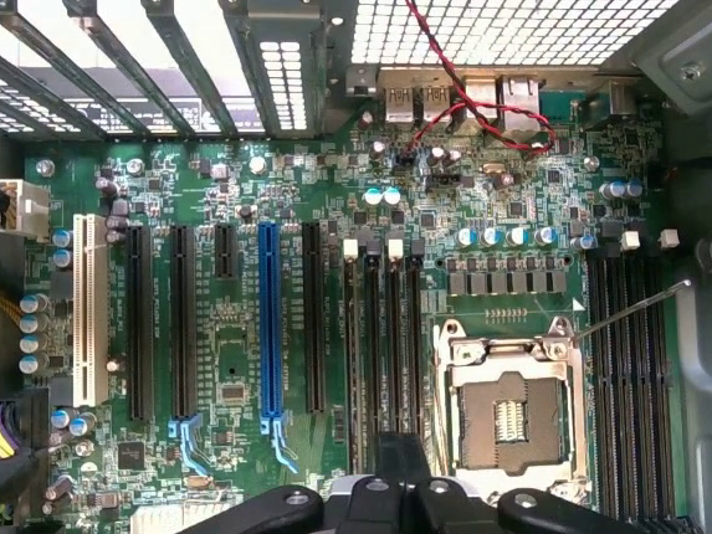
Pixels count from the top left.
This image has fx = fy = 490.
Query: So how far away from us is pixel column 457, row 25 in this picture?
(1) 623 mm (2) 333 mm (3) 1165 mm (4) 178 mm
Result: 4
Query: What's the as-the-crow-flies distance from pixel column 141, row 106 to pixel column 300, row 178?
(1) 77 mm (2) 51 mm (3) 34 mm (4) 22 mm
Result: 1
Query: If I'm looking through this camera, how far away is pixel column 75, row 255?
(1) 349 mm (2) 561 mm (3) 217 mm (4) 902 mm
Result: 3
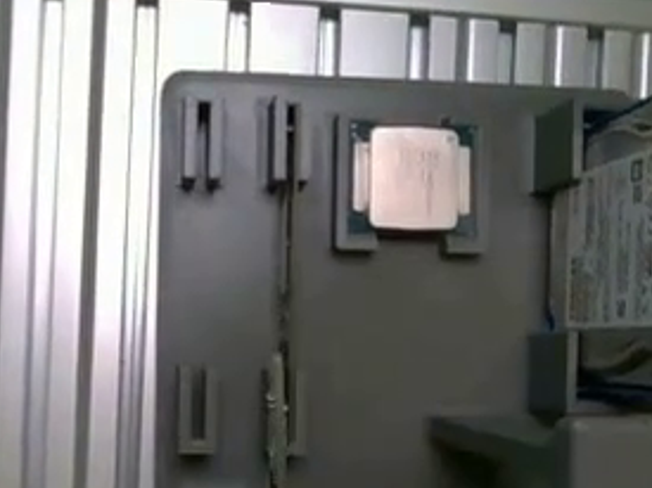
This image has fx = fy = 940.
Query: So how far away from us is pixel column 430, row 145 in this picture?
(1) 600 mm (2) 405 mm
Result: 2
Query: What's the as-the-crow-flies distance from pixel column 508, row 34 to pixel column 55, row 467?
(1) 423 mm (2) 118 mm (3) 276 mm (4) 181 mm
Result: 3
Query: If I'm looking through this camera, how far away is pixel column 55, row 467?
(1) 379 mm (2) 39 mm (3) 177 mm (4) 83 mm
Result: 1
